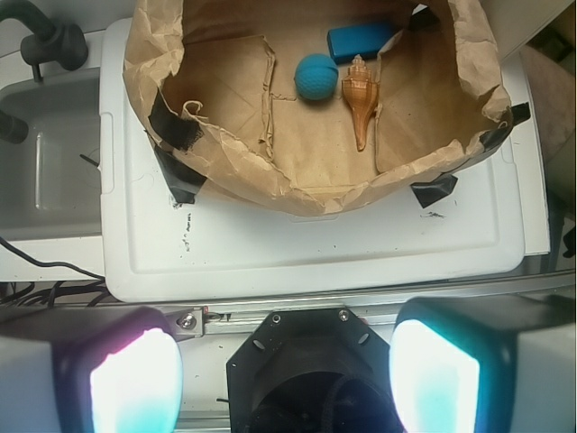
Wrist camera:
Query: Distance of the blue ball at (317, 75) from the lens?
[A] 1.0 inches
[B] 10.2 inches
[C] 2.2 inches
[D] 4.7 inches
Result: B
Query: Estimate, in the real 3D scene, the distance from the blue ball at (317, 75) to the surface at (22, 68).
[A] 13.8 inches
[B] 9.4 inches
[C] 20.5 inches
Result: A
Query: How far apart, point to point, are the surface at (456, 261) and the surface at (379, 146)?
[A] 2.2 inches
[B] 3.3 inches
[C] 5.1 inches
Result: C
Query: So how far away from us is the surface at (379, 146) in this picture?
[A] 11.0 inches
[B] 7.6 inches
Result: A
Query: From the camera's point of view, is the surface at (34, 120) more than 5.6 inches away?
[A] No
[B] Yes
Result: B
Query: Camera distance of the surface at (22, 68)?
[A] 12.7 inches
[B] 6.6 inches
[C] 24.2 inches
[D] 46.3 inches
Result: A
